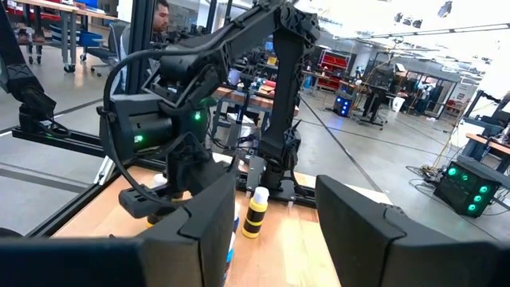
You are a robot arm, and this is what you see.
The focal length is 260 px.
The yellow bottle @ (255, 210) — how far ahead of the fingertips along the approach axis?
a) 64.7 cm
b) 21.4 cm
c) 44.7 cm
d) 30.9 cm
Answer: d
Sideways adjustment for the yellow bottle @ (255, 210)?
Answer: Left: 0.9 cm
